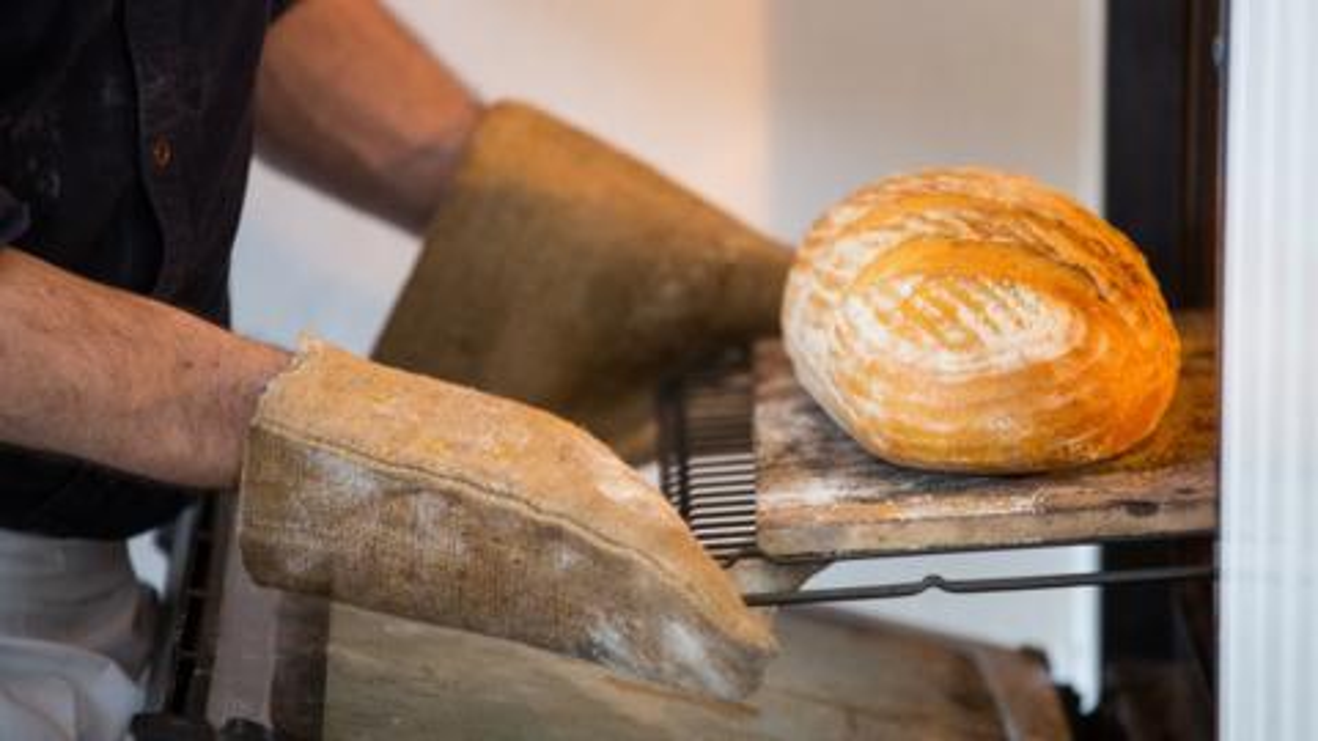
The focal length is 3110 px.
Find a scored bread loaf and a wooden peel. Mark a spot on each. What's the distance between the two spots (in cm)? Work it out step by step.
Scored bread loaf: at (978, 325), depth ≈ 180.6 cm
Wooden peel: at (976, 506), depth ≈ 178.4 cm
Difference across the image ≈ 10.4 cm
Depth difference = 180.6 - 178.4 = 2.2 cm
Total distance = √(difference across the image² + depth difference²) = √(10.4² + 2.2²) = 10.6 cm
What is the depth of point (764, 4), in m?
2.64
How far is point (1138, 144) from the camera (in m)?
2.45
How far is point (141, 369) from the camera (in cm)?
176.2
